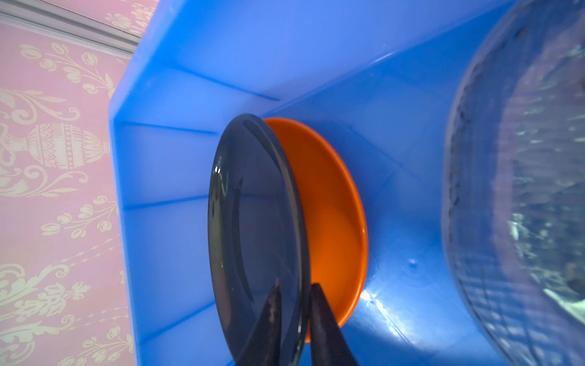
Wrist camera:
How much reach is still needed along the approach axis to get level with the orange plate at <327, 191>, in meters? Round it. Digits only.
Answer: 0.05
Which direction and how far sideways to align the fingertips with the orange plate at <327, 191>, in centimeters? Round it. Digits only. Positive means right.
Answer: 2
